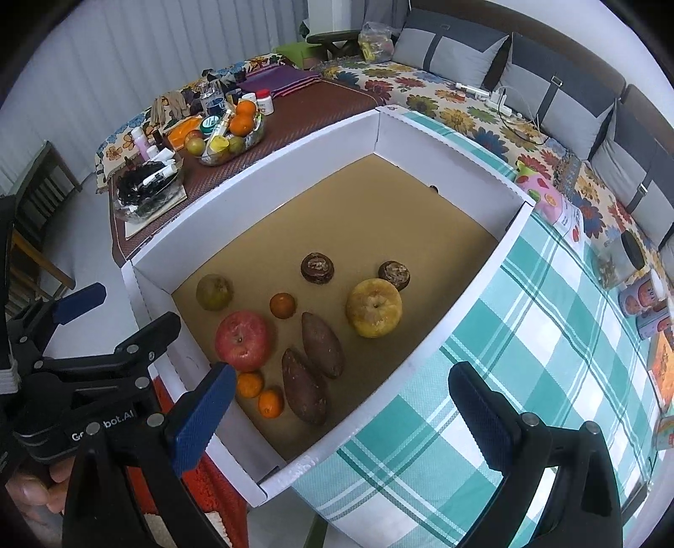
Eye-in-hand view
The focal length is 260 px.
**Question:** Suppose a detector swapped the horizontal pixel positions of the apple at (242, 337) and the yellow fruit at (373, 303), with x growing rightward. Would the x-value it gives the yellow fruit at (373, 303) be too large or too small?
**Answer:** Too small

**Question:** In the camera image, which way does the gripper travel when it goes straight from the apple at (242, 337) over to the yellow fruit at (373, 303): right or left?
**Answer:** Right

